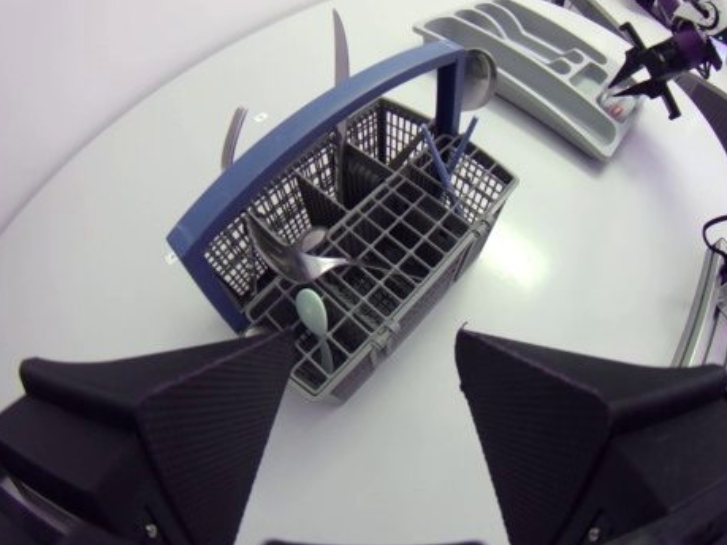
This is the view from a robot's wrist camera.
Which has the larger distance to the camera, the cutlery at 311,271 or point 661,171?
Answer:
point 661,171
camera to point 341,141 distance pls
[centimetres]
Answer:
27.6 centimetres
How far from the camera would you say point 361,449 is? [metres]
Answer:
0.287 metres
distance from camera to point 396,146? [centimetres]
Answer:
32.9 centimetres
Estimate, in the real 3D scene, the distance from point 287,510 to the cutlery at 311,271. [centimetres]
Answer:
22.4 centimetres
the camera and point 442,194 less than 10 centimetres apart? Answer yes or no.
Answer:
no
